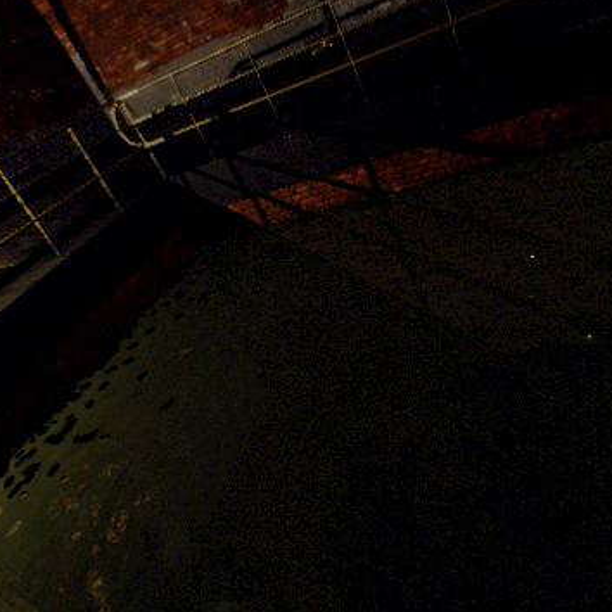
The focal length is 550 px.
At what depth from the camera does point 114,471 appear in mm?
7092

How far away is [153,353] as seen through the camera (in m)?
7.89

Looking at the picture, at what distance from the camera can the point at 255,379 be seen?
9.85 metres

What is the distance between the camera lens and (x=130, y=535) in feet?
23.5

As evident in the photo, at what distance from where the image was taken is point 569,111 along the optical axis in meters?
6.12

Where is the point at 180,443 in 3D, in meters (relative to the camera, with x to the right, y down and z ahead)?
(-1.78, 1.93, 8.11)

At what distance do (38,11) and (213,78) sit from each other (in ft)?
10.9

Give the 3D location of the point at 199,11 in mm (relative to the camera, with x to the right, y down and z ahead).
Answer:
(-1782, -4989, 9034)

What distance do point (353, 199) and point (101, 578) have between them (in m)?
5.65

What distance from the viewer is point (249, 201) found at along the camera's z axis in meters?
8.32

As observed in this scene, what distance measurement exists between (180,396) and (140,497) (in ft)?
4.77

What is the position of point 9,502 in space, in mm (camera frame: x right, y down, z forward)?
(-3039, 1990, 5933)

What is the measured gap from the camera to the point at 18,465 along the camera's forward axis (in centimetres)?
605

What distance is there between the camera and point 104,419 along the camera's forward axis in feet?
23.2

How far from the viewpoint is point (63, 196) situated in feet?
30.0

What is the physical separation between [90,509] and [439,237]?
18.3ft
